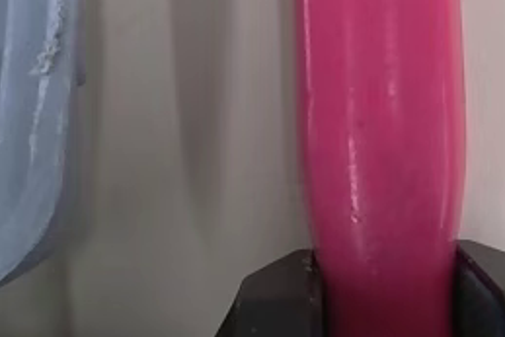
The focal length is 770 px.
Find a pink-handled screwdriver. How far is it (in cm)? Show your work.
Pixel: (375, 20)
Edge pixels: (309, 198), (461, 192)
Size in pixels = sqrt((461 - 309)^2 + (198 - 192)^2) = 152 px
Real size: about 1.8 cm
Depth = focal length * real size / size in pixels = 770 * 1.8 / 152 = 9.1 cm
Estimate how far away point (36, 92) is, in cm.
8.6
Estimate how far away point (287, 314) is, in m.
0.08
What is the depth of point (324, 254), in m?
0.09
